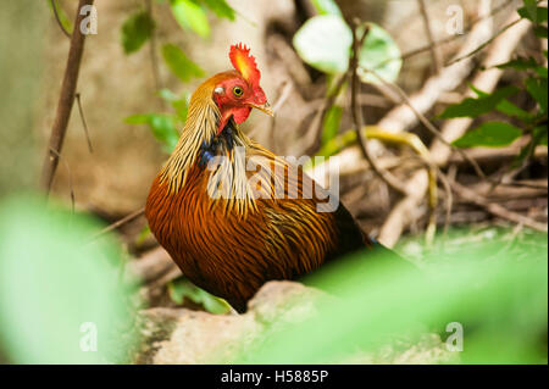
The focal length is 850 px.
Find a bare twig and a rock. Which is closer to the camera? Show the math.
Bare twig: pixel (450, 133), depth ≈ 106.7 cm
Rock: pixel (256, 328), depth ≈ 94.5 cm
Depths: 94.5 < 106.7
Closer: rock
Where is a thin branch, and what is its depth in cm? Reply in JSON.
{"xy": [359, 114], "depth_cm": 102.3}
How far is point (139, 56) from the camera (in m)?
1.01
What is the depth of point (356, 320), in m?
0.87
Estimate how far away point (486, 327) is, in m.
0.93
